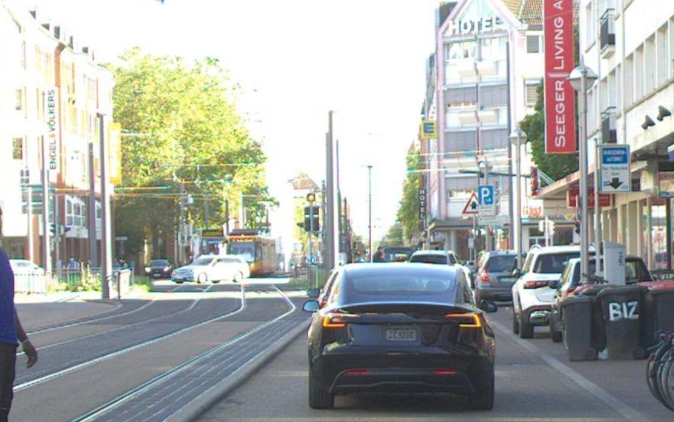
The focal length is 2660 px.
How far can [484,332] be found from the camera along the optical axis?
992 inches

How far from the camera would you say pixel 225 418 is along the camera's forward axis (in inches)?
996

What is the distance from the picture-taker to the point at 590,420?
2525cm

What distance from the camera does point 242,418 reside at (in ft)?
83.4

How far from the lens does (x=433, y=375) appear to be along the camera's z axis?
82.4 feet

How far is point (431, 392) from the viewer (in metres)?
25.2

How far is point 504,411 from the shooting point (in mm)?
25786

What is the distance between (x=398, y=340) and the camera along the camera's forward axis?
82.2ft

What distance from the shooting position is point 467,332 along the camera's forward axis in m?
25.3
